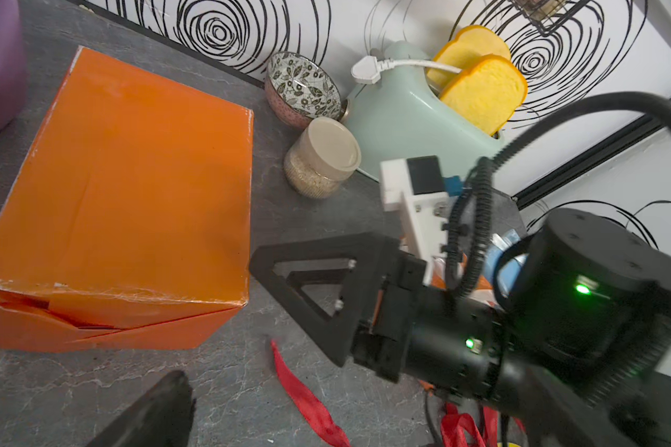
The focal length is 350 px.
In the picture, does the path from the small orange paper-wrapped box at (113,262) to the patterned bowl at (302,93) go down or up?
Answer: Up.
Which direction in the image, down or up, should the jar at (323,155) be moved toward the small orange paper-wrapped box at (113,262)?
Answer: Down.
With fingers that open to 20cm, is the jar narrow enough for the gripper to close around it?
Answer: Yes.
